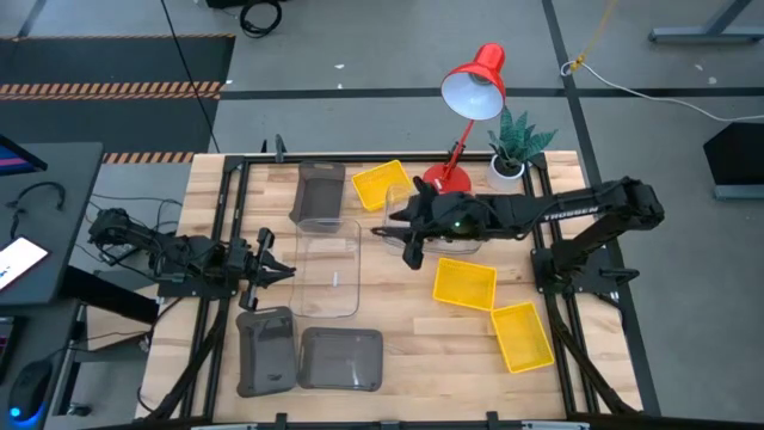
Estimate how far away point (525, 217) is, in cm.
66.6
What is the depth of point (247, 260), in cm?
82.4
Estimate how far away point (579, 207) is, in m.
0.653
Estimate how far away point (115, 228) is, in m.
0.852
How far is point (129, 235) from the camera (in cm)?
85.1
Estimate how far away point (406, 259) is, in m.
0.720
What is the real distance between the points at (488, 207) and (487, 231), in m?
0.059
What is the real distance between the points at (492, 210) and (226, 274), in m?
0.574
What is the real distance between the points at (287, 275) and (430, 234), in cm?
32.4
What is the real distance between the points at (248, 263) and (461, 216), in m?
0.470
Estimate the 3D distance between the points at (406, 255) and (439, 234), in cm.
7.8
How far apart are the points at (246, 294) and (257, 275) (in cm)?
4.6
